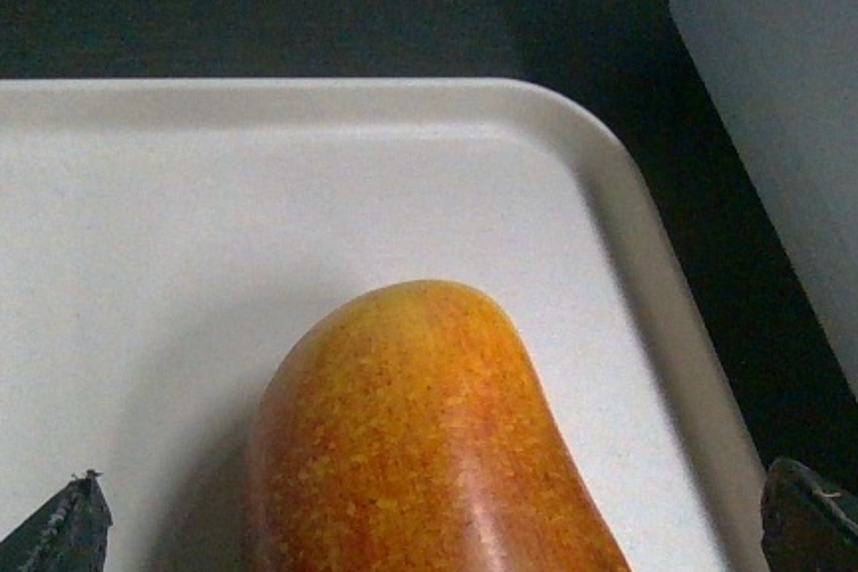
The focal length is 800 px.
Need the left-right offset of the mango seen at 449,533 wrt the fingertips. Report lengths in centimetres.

right: 0.3

